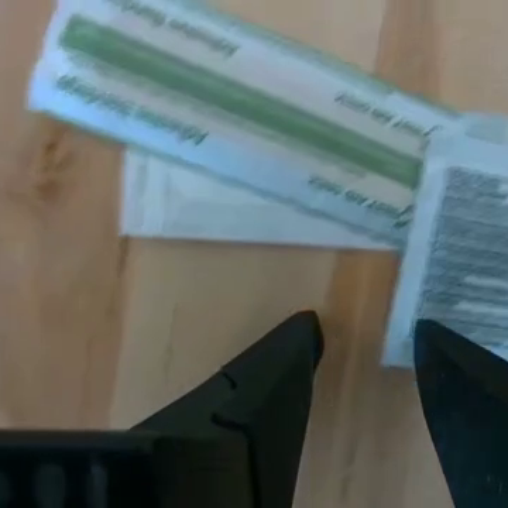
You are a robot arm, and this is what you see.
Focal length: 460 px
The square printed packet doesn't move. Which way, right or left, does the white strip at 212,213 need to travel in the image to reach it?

Right

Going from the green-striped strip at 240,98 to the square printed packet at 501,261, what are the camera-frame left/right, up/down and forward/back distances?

2.1 inches to the right, 1.2 inches down, 0.5 inches forward

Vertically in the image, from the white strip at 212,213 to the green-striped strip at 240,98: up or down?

Up

